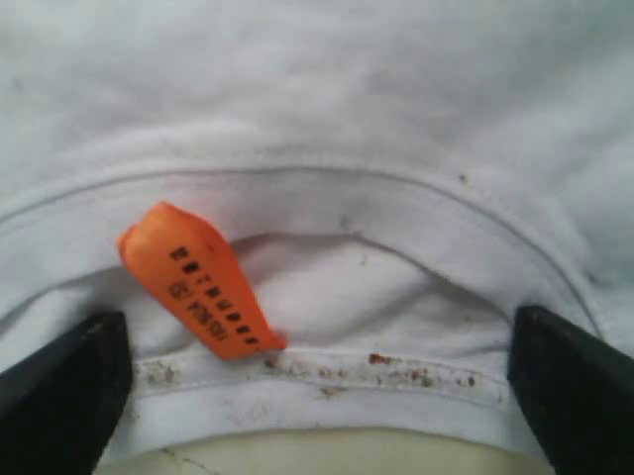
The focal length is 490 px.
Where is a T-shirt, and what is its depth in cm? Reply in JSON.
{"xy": [410, 167], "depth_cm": 10.2}
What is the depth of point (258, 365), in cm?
12.2
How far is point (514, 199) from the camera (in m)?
0.105
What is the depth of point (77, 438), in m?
0.097
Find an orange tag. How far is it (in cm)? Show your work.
Pixel: (223, 319)
Endpoints: (177, 316), (237, 259)
Size in pixels = sqrt((237 - 177)^2 + (316 - 259)^2) = 83 px
Physical size: about 1.8 cm
Depth = focal length * physical size / size in pixels = 490 * 1.8 / 83 = 10.6 cm
